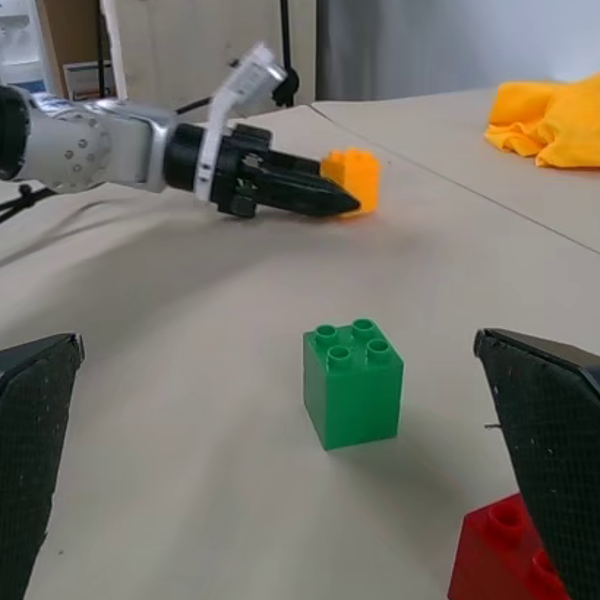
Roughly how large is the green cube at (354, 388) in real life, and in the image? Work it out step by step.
Physical span: about 4.7 cm
Opposite edges: (345, 327), (363, 442)
Span in the image = sqrt((363 - 345)^2 + (442 - 327)^2) = 116 px
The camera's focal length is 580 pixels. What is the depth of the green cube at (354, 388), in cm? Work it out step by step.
Depth = focal length * physical span / span in the image = 580 * 4.7 / 116 = 23.5 cm
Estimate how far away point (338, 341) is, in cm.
23.3
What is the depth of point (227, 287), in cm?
35.6
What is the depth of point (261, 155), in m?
0.420
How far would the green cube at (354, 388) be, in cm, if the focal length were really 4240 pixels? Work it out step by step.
Depth = focal length * physical span / span in the image = 4240 * 4.7 / 116 = 171.8 cm
